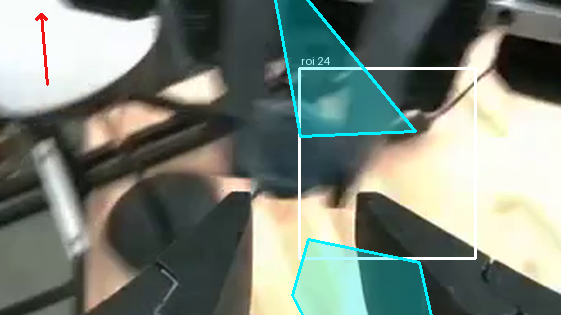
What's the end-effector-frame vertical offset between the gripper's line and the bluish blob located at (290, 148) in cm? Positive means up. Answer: 1.6
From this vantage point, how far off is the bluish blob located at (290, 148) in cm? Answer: 10.4
